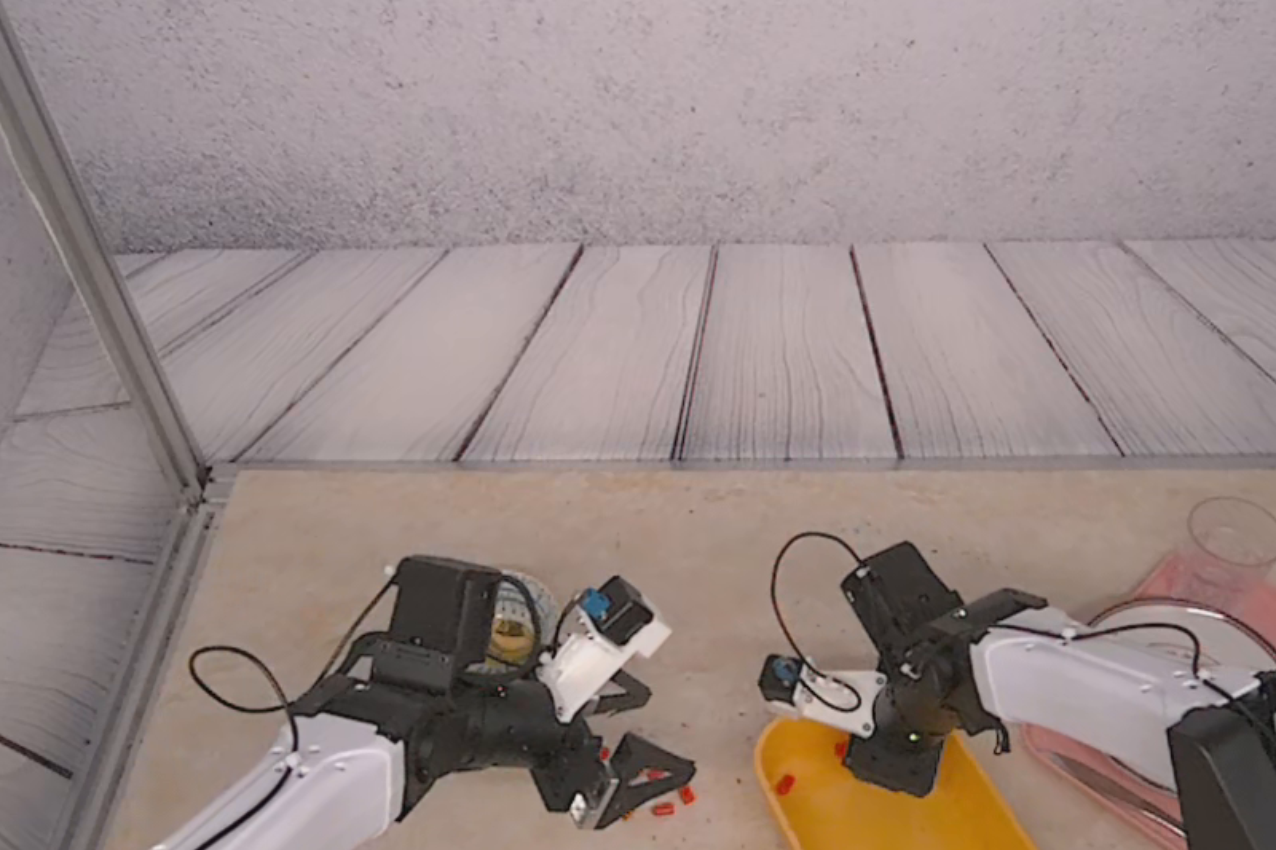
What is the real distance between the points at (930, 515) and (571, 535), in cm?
35.8
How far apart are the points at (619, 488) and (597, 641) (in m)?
0.489
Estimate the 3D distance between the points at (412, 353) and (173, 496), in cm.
32.2
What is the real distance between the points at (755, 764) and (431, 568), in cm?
34.8
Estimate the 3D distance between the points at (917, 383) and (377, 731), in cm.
73.9
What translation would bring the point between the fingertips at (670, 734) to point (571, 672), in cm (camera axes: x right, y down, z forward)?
-6.2, -5.1, -7.7
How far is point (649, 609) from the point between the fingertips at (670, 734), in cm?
12.1
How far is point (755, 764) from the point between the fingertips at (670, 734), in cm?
12.4
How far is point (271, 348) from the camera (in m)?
1.164
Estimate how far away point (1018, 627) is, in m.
0.726
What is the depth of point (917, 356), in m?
1.180
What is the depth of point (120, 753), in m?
1.047
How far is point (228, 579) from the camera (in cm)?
116.7
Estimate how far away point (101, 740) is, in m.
1.086
